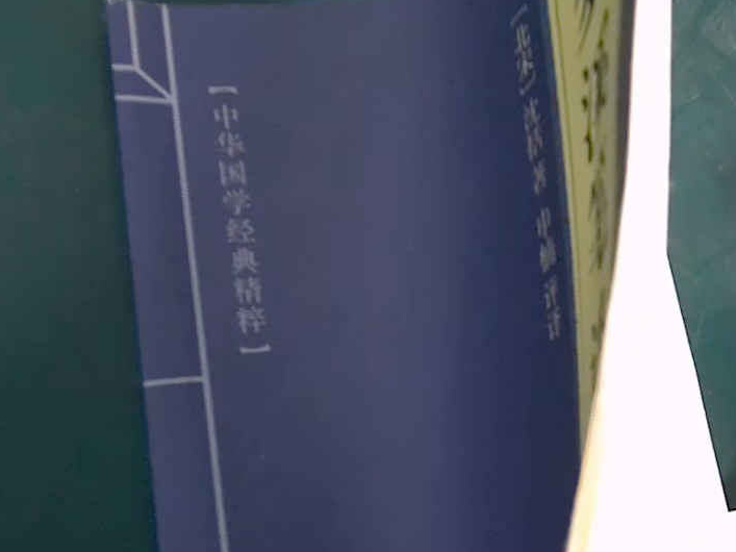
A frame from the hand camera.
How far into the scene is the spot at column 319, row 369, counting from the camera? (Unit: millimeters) I'd estimate 135 mm.
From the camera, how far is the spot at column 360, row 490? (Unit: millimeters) About 129 mm from the camera.
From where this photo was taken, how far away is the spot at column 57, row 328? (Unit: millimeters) Estimated at 132 mm.
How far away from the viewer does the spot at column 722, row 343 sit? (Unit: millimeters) It's roughly 176 mm from the lens.
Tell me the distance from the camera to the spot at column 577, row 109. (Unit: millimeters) The spot at column 577, row 109 sits about 95 mm away.
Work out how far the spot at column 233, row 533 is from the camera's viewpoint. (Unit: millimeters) Looks like 125 mm.
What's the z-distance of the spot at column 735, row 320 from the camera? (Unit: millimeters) About 180 mm from the camera.
